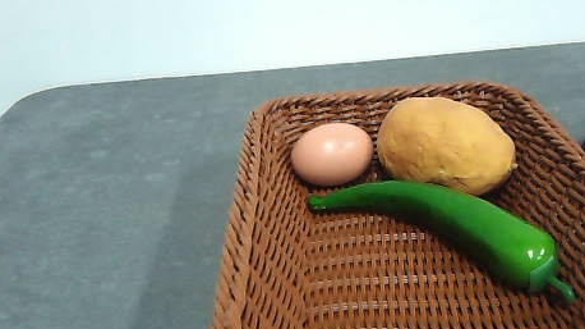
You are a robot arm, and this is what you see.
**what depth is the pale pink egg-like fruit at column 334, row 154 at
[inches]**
The depth is 15.6in.

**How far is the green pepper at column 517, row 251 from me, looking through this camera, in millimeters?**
The green pepper at column 517, row 251 sits about 292mm away.

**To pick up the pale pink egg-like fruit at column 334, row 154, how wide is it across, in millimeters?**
Approximately 56mm.

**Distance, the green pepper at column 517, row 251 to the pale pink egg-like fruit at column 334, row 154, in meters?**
approx 0.151m

